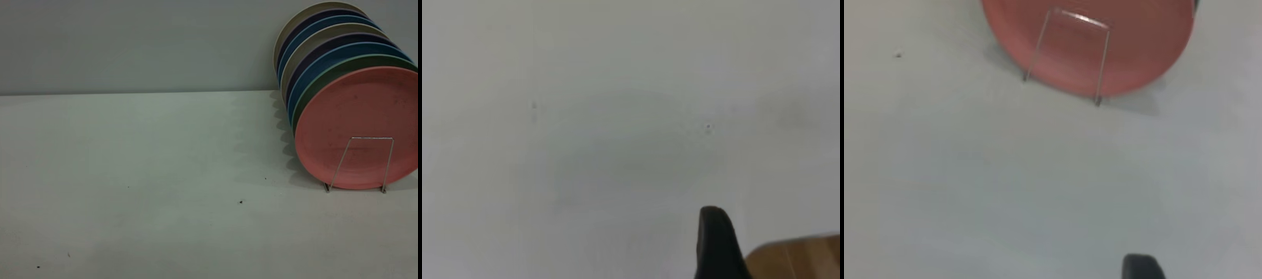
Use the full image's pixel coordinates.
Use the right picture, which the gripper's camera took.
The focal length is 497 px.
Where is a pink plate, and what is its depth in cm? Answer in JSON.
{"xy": [1134, 32], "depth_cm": 52.0}
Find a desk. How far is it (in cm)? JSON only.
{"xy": [979, 196], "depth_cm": 46.7}
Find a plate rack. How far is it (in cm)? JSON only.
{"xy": [1104, 59], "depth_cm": 54.0}
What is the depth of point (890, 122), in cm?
49.6
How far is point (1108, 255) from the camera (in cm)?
45.3
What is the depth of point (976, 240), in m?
0.45
